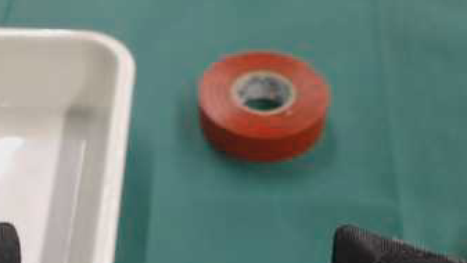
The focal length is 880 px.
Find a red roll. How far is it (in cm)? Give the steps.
Location: (266, 100)
Opposite edges: (200, 106), (327, 106)
Apparent size = 327 - 200 = 127 px
True size ≈ 7.2 cm
Depth = focal length × true size / apparent size = 880 × 7.2 / 127 = 49.9 cm
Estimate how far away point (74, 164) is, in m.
0.493
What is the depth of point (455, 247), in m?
0.458
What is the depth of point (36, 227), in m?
0.462
